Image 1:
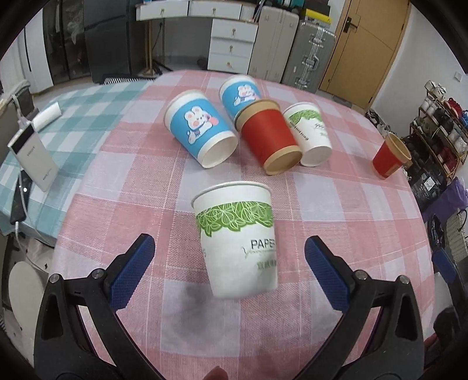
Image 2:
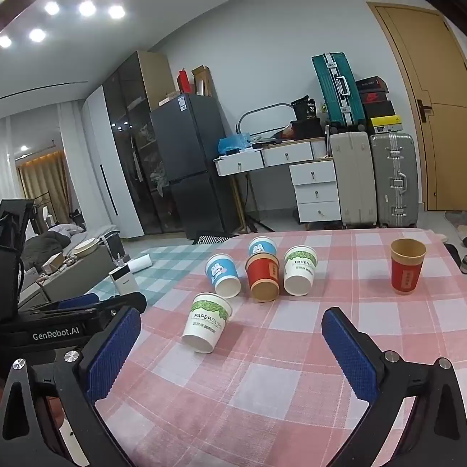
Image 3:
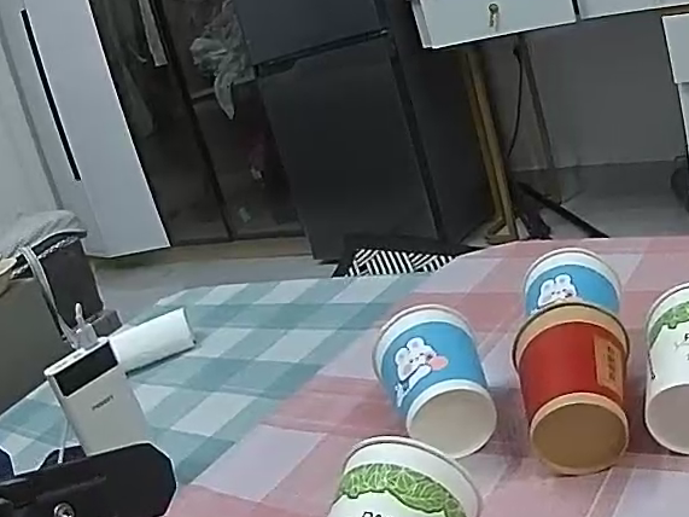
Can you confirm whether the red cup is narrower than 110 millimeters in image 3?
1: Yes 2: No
1
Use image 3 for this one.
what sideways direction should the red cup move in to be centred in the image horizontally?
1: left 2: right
1
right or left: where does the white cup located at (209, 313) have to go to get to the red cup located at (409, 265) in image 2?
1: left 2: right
2
